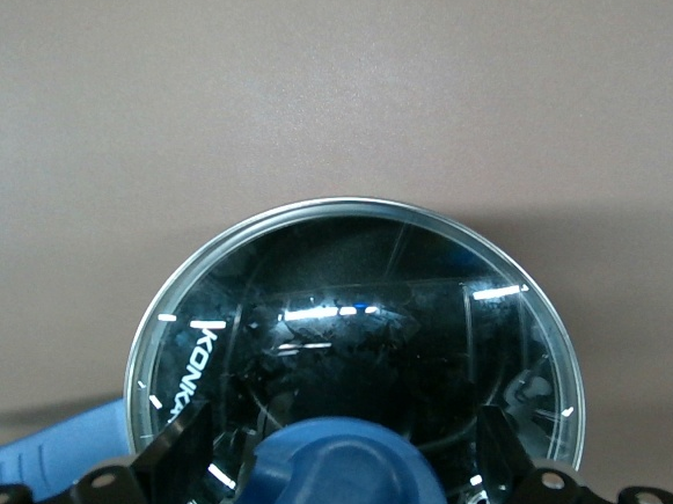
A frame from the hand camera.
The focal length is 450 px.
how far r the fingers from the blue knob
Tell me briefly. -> Distance from the fingertips to the blue knob: 0.041 meters.
